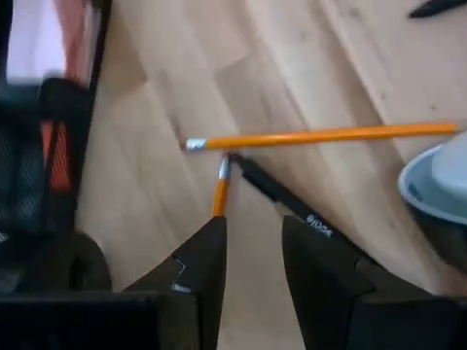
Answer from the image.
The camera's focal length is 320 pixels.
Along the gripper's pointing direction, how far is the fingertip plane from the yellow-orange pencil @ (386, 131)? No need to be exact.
Around 10 cm forward.
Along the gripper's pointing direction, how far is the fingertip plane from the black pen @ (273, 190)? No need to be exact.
Around 10 cm forward.
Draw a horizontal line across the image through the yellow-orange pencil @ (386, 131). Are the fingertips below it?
Yes.
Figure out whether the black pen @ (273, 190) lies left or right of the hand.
Right, judging by the image.
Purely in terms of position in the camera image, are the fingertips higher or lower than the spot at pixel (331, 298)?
The fingertips are higher in the camera image.
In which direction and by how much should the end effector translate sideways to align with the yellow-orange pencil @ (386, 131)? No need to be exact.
9 cm to the right, more or less.
